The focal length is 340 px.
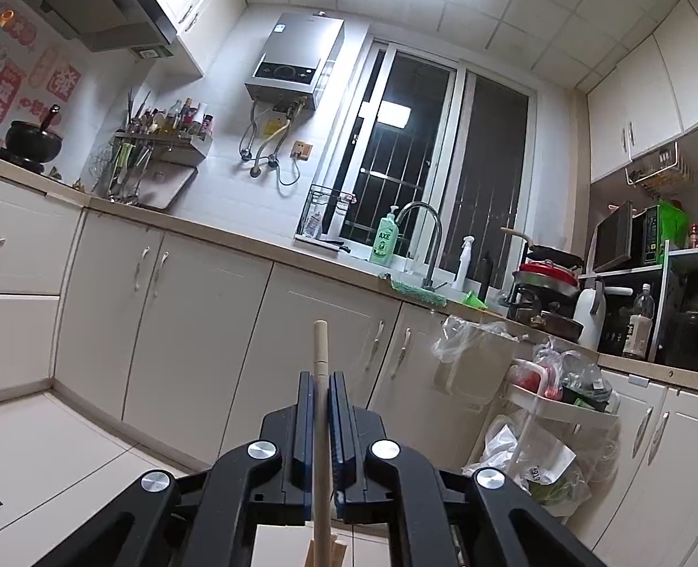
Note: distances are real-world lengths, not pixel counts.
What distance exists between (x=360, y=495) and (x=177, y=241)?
1.077m

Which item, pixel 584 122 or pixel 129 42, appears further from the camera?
pixel 584 122

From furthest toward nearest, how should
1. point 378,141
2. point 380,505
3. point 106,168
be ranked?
point 378,141 > point 106,168 > point 380,505

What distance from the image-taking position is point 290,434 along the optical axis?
8.9 centimetres

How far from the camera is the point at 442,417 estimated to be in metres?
0.911

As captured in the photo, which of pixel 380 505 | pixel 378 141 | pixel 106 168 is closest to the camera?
pixel 380 505

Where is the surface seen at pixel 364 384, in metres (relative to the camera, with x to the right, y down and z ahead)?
(0.047, 0.281, 0.933)

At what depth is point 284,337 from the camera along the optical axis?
95.2cm

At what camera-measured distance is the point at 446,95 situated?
1.819 metres

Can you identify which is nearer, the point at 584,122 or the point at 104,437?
the point at 104,437

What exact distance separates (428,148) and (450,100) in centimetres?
39.2

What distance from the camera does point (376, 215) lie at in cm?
173.9

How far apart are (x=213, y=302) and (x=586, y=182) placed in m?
1.915

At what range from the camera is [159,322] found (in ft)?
3.150

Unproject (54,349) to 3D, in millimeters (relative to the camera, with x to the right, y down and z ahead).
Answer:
(-1134, 248, 944)

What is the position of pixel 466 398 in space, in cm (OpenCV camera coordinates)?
(32.2, 30.4, 84.9)

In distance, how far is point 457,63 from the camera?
5.873ft

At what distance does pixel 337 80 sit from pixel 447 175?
2.607 feet

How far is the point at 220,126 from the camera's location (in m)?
1.555

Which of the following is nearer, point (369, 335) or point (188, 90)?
point (369, 335)

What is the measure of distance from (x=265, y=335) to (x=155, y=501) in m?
0.925

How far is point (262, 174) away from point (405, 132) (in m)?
0.848

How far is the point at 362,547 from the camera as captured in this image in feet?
2.765
